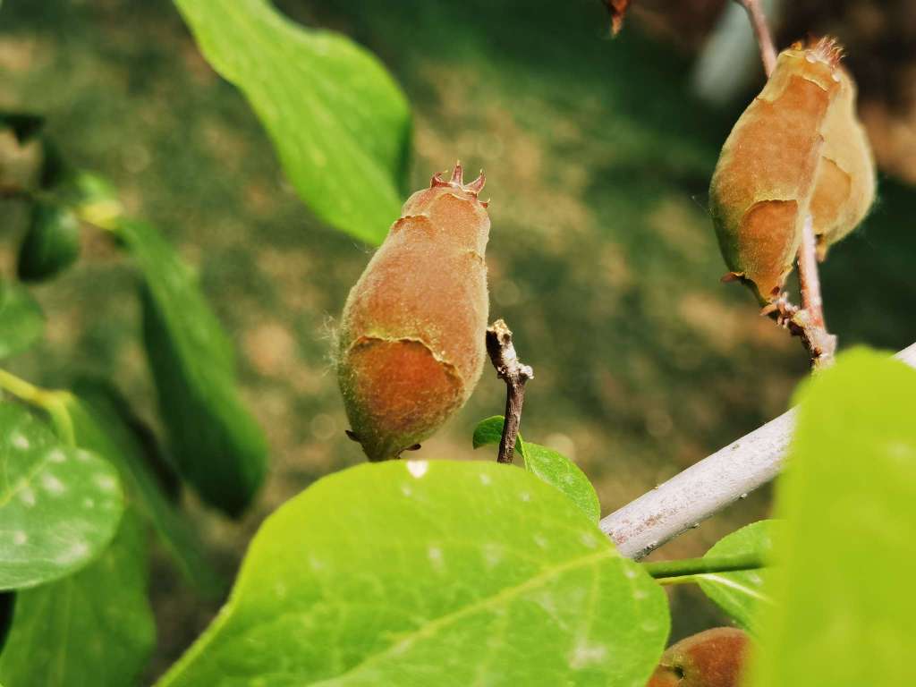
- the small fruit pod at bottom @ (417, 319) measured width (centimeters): 2
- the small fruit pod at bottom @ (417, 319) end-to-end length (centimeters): 4
